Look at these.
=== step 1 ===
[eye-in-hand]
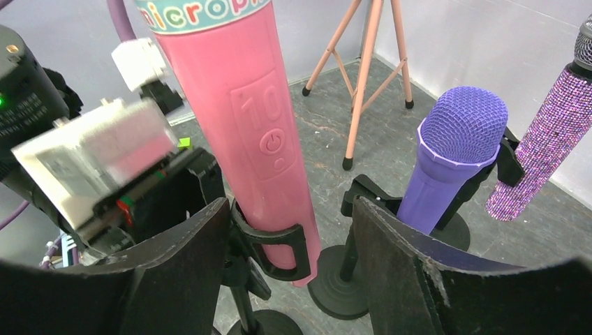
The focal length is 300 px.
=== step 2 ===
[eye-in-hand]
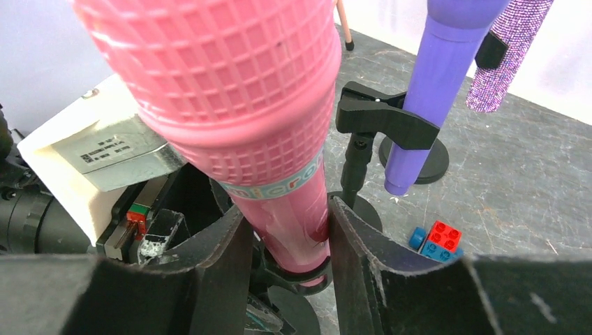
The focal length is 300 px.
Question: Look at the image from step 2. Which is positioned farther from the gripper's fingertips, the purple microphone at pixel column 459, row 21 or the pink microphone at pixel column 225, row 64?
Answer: the purple microphone

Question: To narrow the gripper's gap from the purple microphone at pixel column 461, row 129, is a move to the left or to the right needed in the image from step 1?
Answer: right

